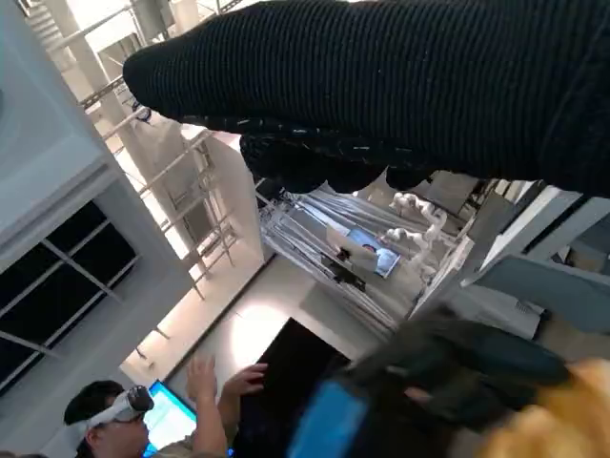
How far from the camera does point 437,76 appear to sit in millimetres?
70

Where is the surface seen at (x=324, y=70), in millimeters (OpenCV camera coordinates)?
(4, -32, 77)

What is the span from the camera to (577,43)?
0.06 meters

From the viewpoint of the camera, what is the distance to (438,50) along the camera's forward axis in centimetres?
6.9

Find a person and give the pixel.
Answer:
[106, 415]

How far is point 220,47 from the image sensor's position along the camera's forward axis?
8.5cm

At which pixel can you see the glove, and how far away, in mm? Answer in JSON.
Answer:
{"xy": [400, 86], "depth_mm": 74}

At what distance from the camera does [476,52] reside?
67mm

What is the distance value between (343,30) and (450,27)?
0.02m

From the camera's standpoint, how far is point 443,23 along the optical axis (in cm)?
6.9

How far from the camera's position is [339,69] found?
76 millimetres

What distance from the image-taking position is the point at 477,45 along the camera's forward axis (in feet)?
0.22

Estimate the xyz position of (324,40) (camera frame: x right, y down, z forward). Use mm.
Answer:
(4, -37, 76)
